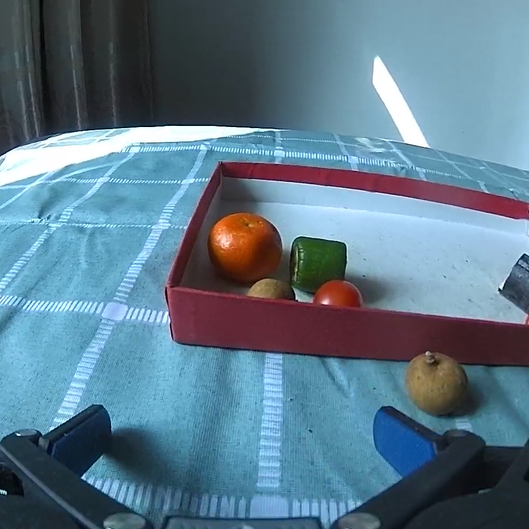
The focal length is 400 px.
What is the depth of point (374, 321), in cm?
17.4
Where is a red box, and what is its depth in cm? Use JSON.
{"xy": [360, 327], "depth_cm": 17.7}
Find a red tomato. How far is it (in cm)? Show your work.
Location: (337, 294)
Edge pixels: (314, 293), (360, 293)
Apparent size = 360 − 314 = 46 px
Actual size ≈ 2.4 cm
Distance from the camera = focal length × actual size / apparent size = 400 × 2.4 / 46 = 20.9 cm
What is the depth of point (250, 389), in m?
0.178
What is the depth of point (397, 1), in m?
0.781
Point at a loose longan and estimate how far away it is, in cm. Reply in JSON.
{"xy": [436, 382], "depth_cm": 15.6}
